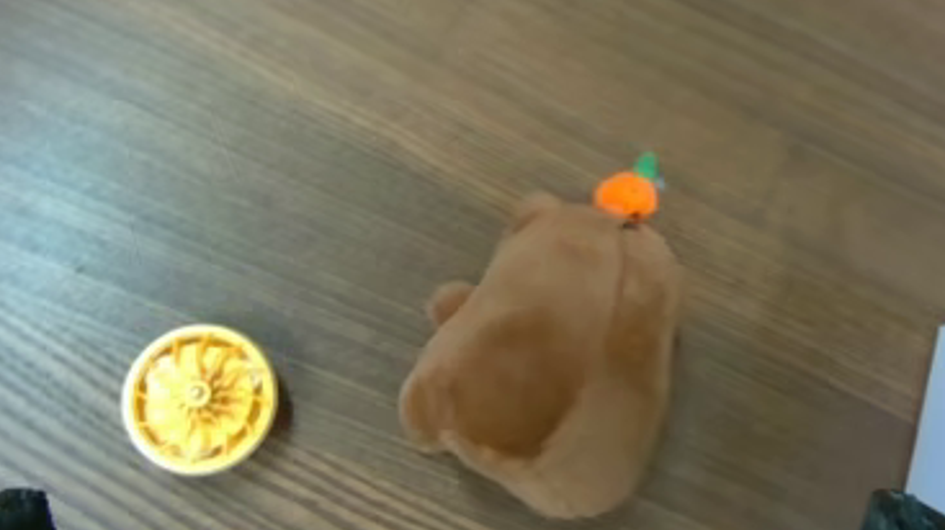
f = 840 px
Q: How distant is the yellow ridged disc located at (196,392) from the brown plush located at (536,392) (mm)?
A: ~117 millimetres
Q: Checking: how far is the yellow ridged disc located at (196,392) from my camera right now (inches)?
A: ~11.2 inches
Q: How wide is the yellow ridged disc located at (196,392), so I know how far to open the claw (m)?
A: ~0.050 metres
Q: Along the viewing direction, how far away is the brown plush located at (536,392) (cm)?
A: ~25.2 centimetres
